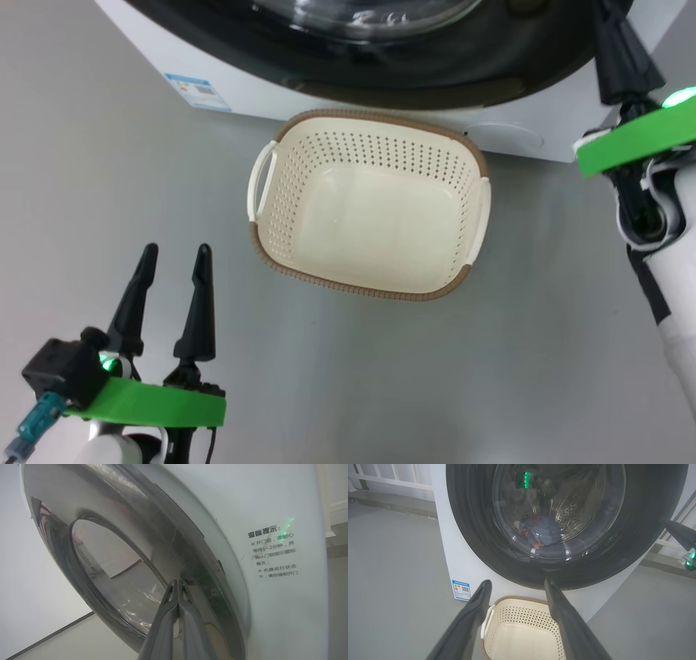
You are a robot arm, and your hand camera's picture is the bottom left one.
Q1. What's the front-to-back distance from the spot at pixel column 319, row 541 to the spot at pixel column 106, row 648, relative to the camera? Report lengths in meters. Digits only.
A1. 0.732

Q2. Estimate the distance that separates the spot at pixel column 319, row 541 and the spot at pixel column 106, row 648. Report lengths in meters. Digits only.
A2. 1.049

